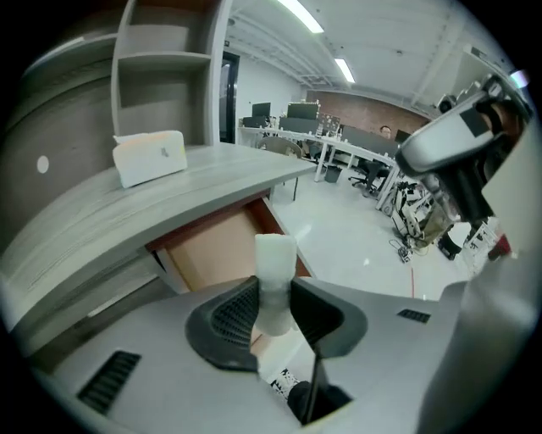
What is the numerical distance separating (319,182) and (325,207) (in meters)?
0.77

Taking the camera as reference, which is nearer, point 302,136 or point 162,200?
point 162,200

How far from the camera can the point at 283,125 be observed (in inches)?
78.22

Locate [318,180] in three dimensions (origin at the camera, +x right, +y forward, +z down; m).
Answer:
(0.827, 2.134, -0.609)

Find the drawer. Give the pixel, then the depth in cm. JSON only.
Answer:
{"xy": [222, 249], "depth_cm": 19.6}

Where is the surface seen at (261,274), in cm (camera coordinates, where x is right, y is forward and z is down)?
(-0.9, 10.2, 4.9)

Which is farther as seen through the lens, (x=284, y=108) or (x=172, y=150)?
(x=284, y=108)

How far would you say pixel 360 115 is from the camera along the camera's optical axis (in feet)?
9.06

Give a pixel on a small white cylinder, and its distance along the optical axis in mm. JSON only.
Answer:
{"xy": [276, 284], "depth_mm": 101}

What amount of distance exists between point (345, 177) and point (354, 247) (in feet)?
6.83

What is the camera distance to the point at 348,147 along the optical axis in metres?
1.47

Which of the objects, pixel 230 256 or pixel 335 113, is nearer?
pixel 230 256

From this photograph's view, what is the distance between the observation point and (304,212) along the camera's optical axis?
133.9 cm

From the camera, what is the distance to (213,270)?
177 millimetres

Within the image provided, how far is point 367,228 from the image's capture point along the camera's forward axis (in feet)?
4.01

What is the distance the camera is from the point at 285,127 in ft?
6.47

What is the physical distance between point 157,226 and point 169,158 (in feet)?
0.34

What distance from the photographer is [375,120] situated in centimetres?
255.8

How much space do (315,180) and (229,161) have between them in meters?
2.12
